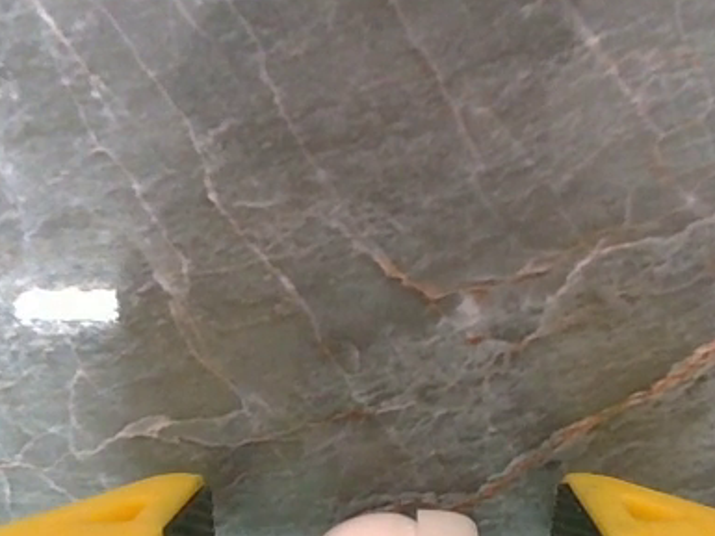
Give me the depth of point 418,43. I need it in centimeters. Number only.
7.3
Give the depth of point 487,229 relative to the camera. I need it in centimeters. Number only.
8.0
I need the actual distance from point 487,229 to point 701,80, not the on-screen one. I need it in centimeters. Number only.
2.7
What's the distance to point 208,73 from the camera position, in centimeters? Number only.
7.7
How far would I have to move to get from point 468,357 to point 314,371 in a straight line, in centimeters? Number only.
1.9
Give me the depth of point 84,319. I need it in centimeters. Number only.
9.0
